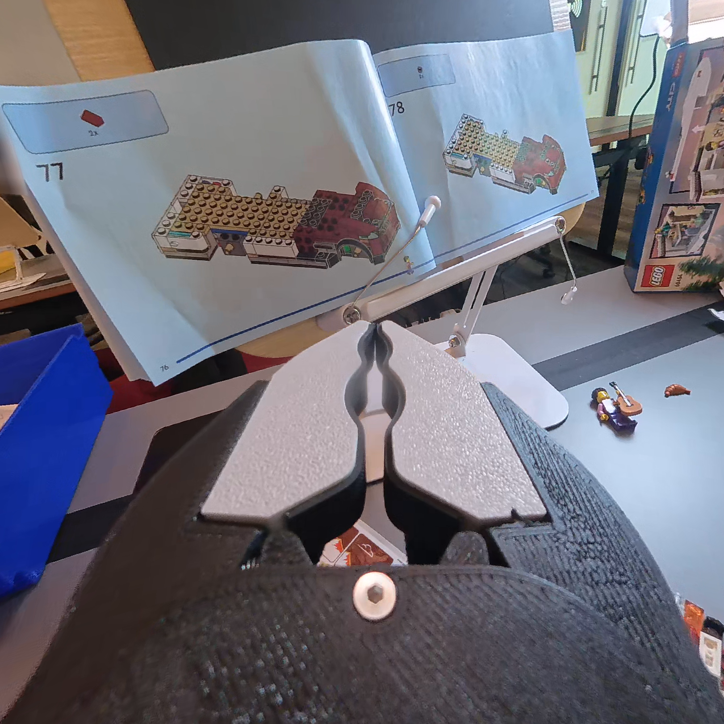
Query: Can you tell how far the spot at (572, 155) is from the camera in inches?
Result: 11.0 inches or so.
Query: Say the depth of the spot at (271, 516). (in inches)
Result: I'd say 2.6 inches.
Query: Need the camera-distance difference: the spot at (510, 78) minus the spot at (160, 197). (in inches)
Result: 2.9 inches more distance.
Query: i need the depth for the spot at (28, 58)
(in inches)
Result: Approximately 121.1 inches.
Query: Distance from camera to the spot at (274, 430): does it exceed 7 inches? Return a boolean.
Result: False
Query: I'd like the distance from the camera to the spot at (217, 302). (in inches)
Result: Roughly 7.5 inches.
